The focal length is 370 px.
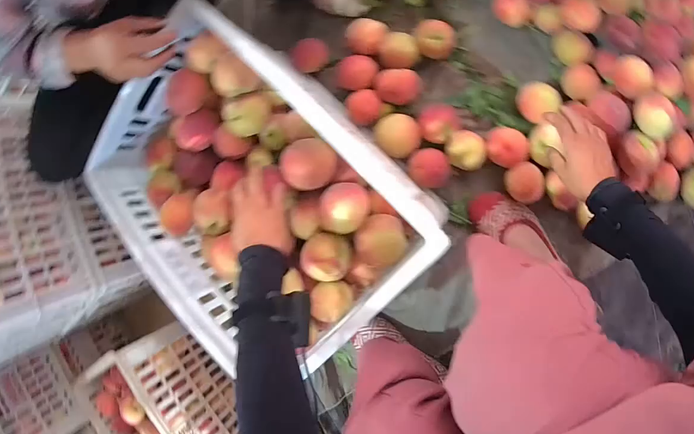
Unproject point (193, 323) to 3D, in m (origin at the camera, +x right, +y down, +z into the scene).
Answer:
(-0.222, 0.146, 0.476)

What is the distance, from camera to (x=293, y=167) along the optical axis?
1.565 feet

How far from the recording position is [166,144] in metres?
0.580

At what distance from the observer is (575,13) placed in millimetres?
443

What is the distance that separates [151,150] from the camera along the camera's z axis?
1.910 ft

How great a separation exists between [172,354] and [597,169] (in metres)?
0.850

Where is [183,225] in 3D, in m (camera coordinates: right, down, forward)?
(-0.289, 0.011, 0.603)

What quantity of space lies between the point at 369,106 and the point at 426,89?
112 millimetres

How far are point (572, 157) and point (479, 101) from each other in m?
0.242

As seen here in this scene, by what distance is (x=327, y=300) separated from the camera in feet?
1.675

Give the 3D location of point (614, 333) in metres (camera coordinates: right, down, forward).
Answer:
(0.512, 0.220, 0.543)

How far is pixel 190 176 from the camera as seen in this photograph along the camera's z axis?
590mm

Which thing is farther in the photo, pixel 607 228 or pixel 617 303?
pixel 617 303

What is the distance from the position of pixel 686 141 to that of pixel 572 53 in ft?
0.850

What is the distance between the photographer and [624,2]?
390mm

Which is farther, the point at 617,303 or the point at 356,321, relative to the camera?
the point at 617,303

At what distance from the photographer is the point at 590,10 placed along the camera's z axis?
16.73 inches

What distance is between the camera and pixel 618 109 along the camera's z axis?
0.425 meters

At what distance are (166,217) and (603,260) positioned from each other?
0.779m

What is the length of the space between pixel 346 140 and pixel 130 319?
35.67 inches
